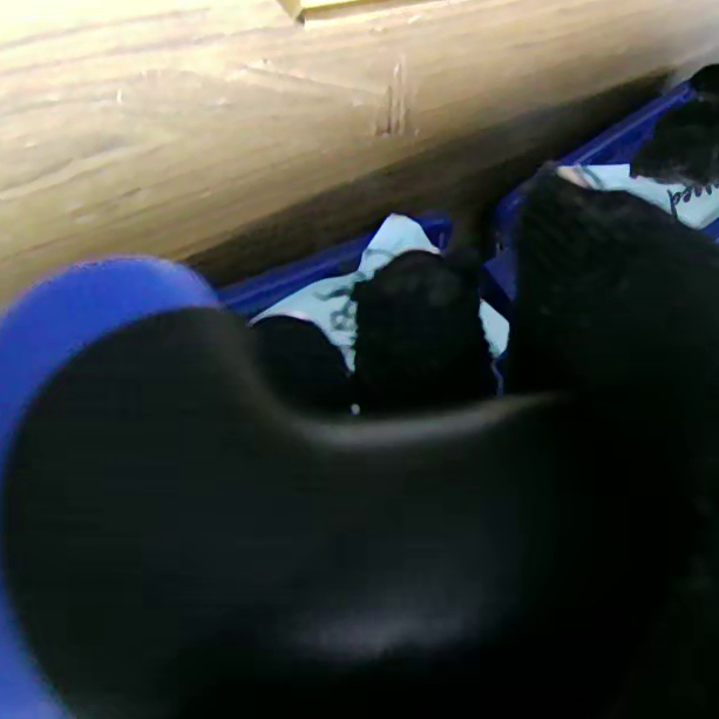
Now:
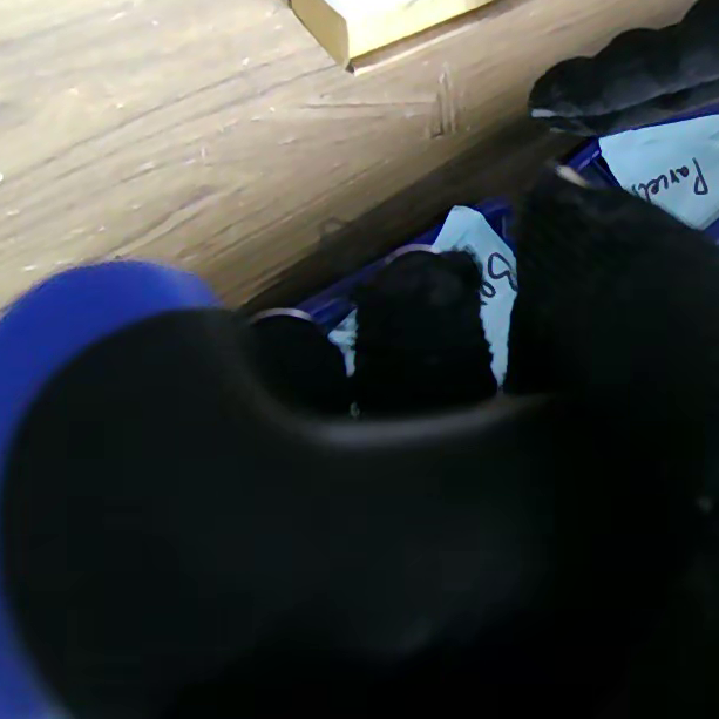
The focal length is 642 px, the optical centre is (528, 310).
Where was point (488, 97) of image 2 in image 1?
[441, 102]
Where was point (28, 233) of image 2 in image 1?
out of view
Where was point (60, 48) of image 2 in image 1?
out of view
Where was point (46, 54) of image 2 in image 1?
out of view
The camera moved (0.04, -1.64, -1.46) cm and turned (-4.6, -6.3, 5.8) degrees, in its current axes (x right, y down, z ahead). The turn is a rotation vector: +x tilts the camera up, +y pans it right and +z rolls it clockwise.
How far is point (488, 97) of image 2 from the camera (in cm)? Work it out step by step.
Same point in image 1: (441, 102)
Lens distortion: small
Without the rotation = (441, 102) rotated by (4.6, 6.3, -5.8) degrees = (487, 53)
Shift in y = 53 − 97 = -44 px
Pixels from centre = 53 − 310 = -257 px
Depth = (focal length × move down − pixels from centre × move ahead) ÷ shift = (642 × (-1.64) − (-257) × (-1.46)) ÷ (-44) = (-1052.88 − 375.22) ÷ (-44) = -1428.1 ÷ (-44) = 32.5 cm
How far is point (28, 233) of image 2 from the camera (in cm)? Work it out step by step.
Same point in image 1: out of view, so can't triangulate
Depth ≈ 19.6 cm
